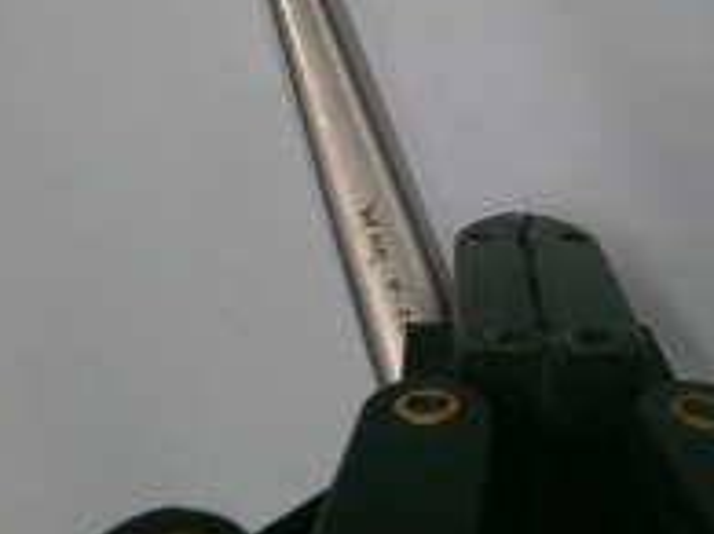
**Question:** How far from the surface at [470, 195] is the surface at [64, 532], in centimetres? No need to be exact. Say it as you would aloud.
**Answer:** seven centimetres

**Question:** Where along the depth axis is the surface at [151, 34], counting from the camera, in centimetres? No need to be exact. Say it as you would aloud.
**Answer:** thirteen centimetres

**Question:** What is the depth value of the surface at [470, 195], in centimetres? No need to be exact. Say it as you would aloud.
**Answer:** eleven centimetres

